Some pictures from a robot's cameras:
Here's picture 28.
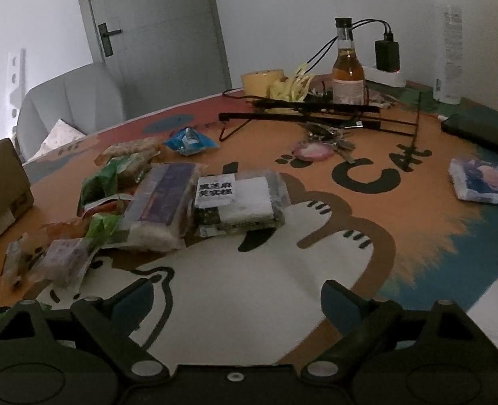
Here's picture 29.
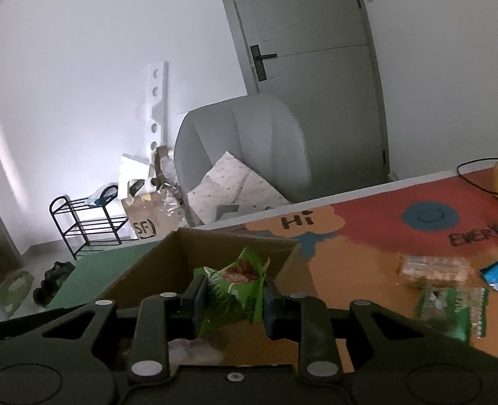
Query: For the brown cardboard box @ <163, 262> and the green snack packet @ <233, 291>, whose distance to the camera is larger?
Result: The brown cardboard box
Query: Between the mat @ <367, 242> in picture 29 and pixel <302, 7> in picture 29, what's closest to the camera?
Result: The mat @ <367, 242> in picture 29
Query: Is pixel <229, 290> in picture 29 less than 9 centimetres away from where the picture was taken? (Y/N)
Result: N
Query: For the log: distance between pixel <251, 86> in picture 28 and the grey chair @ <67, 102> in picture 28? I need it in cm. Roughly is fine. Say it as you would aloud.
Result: Ninety centimetres
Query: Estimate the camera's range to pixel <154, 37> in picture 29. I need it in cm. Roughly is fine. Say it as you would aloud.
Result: One hundred sixty-four centimetres
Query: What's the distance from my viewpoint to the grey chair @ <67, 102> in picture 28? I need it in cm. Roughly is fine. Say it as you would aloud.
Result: One hundred centimetres
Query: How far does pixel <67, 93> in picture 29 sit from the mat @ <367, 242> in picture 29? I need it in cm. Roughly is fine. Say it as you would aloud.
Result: Two hundred sixteen centimetres
